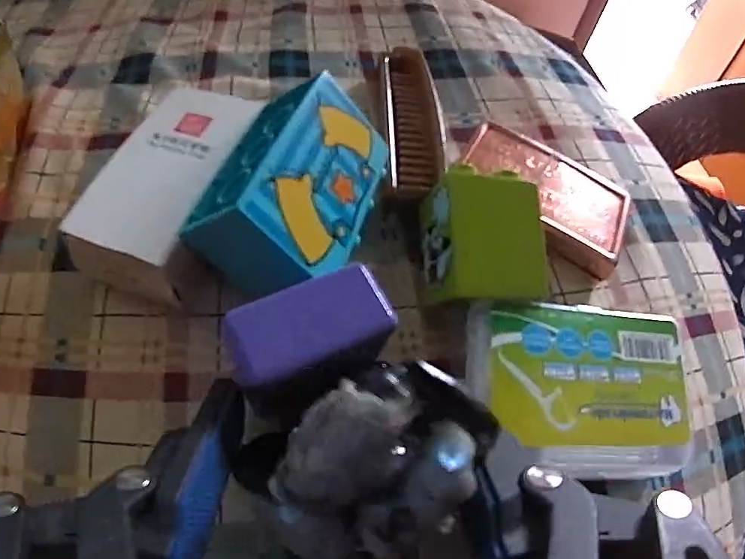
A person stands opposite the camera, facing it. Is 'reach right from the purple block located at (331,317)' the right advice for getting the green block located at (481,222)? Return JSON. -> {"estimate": "no"}
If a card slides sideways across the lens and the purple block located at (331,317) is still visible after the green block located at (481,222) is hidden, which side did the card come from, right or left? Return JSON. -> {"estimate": "right"}
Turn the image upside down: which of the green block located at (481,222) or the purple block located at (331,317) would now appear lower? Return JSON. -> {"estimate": "the green block"}
